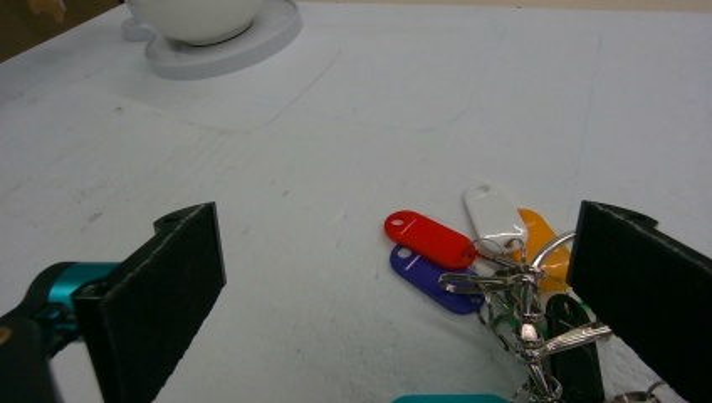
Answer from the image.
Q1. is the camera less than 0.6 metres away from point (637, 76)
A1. Yes

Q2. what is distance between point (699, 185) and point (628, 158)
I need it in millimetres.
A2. 31 millimetres

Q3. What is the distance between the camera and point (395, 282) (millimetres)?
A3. 168 millimetres

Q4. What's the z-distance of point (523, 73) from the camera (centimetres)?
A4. 26.4 centimetres

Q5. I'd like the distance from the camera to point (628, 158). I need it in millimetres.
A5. 195 millimetres

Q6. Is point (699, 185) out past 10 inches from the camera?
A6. No

